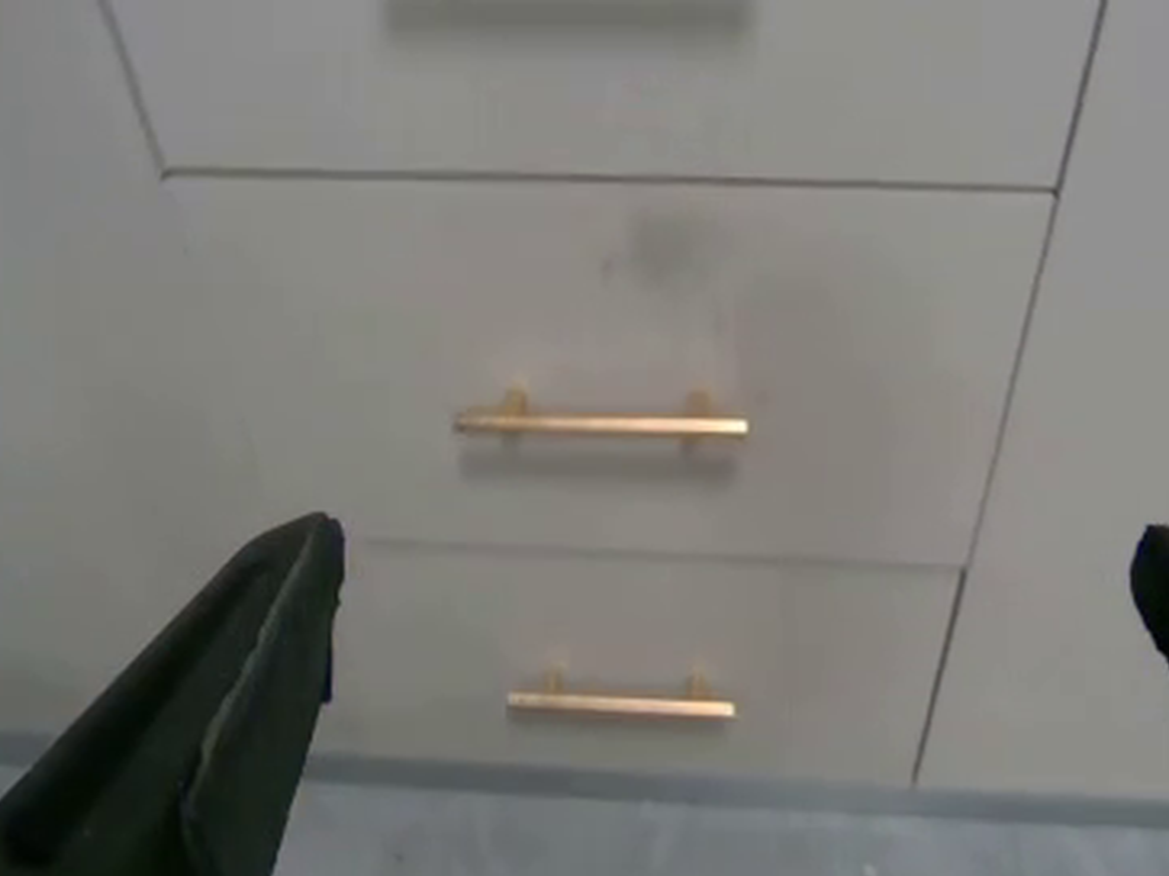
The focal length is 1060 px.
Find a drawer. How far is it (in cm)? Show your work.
Location: (819, 91)
Endpoints: (143, 93), (1073, 93)
Apparent span = 1073 − 143 = 930 px
True span ≈ 40.5 cm
Depth = focal length × true span / apparent span = 1060 × 40.5 / 930 = 46.2 cm
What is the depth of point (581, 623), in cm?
70.6
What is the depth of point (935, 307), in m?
0.518
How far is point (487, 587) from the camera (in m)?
0.686
